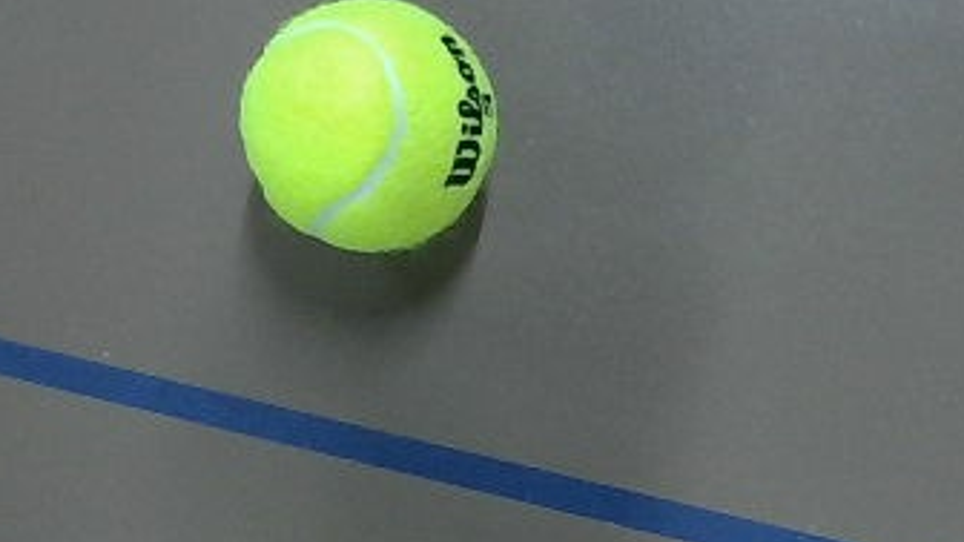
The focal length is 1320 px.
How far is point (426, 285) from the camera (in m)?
0.389
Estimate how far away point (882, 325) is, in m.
0.384
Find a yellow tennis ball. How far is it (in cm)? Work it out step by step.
Position in the image: (368, 113)
Endpoints: (242, 124), (497, 124)
Span in the image = 497 − 242 = 255 px
True span ≈ 6.6 cm
Distance from the camera = focal length × true span ÷ span in the image = 1320 × 6.6 ÷ 255 = 34.2 cm
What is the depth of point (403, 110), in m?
0.335
